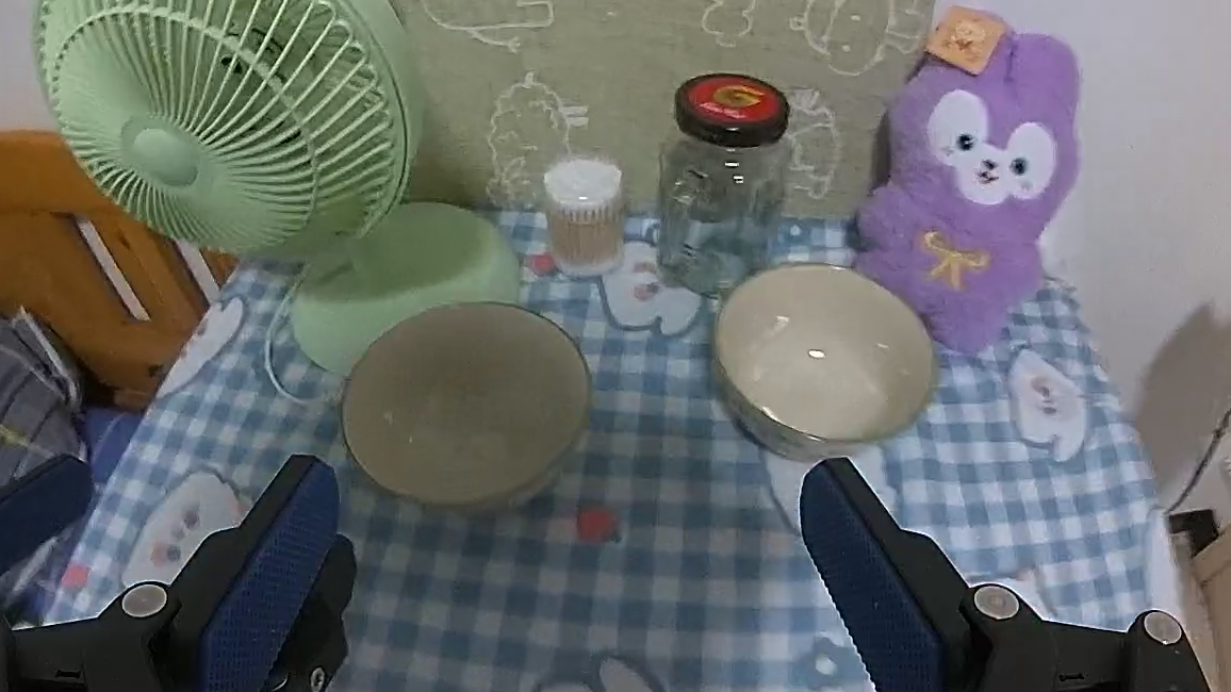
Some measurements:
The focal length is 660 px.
(1) Splitting the picture with one vertical line so the green fan and the purple plush rabbit land on different sides, which side gets the green fan: right or left?
A) left
B) right
Solution: A)
(2) Is a rightward move in the image the correct choice for getting from the purple plush rabbit to the green fan?
A) no
B) yes
Solution: A)
(3) Does the green fan fail to be farther from the lens than the purple plush rabbit?
A) no
B) yes
Solution: B)
(4) With fake shallow focus locked on the nearest part of the scene, which of the green fan or the purple plush rabbit would look softer?
A) the purple plush rabbit
B) the green fan
Solution: A)
